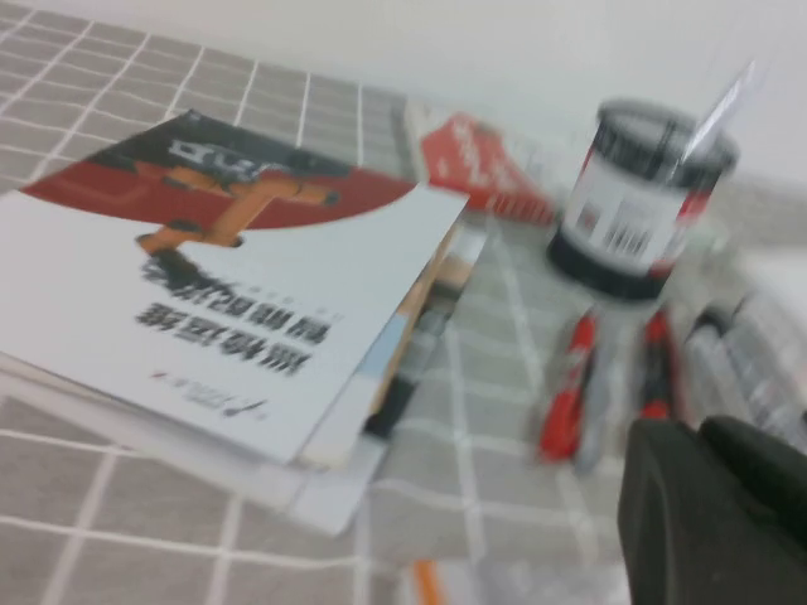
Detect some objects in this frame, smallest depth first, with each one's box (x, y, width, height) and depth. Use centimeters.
red pen: [537, 311, 59, 149], 35.2 cm
white and red book: [0, 112, 464, 352], 37.3 cm
gray pen: [574, 319, 41, 156], 39.5 cm
red pen: [639, 308, 43, 110], 40.4 cm
white and orange object: [406, 102, 150, 122], 58.3 cm

